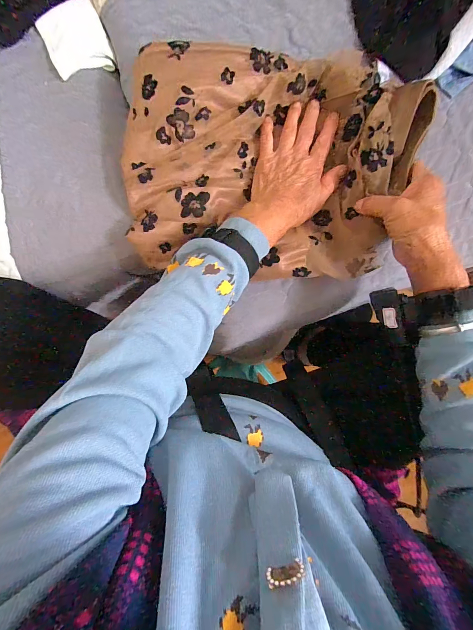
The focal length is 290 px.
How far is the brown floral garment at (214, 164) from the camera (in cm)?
36.5
